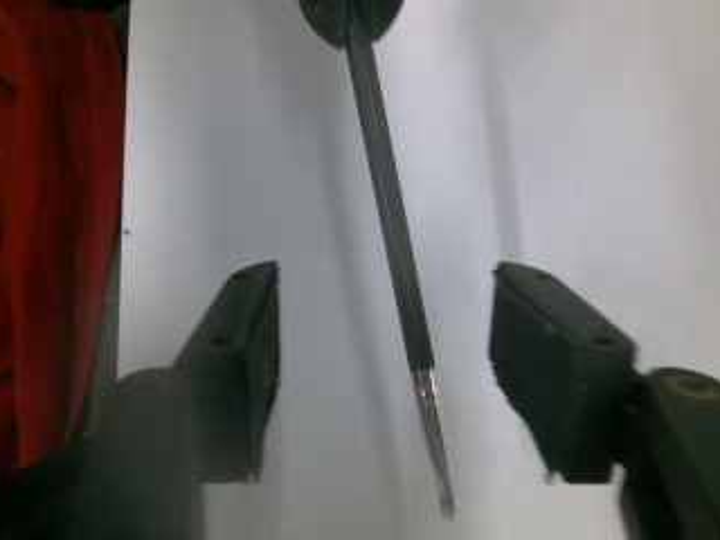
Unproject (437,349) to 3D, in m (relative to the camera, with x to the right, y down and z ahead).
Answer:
(0.026, 0.026, 0.163)

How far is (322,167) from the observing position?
171mm

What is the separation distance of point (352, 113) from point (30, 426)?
0.204m

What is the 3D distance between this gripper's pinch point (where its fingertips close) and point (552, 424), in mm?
47

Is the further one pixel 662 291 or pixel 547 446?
pixel 662 291

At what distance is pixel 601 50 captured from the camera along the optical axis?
16.5 cm

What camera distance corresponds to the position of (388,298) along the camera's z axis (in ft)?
0.545

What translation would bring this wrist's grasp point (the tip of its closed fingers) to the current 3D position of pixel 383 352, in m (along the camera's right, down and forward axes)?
(0.003, 0.021, 0.052)

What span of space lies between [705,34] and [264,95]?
14.9 cm

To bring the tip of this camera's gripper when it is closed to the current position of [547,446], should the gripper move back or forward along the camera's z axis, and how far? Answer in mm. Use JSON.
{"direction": "back", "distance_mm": 34}

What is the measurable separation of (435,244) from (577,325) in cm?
9.4

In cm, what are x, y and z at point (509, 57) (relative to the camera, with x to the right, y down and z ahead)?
(5.1, -7.3, 16.8)

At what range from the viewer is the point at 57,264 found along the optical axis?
222 mm

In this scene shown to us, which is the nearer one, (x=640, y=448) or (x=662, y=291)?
(x=640, y=448)

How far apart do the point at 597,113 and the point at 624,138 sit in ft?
0.039

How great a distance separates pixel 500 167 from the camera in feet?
0.543

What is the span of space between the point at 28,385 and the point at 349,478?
15.9 centimetres

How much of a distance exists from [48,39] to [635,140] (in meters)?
0.268

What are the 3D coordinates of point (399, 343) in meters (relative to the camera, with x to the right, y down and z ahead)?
(0.013, 0.024, 0.165)

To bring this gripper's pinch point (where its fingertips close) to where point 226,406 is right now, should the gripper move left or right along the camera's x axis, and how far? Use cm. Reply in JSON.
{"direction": "left", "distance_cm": 2.5}

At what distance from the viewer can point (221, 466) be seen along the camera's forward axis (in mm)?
74

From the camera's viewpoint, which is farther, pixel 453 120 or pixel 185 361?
pixel 453 120

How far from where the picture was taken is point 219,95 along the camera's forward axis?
177 mm

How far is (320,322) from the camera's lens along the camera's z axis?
0.550ft

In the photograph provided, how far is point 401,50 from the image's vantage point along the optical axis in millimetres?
172
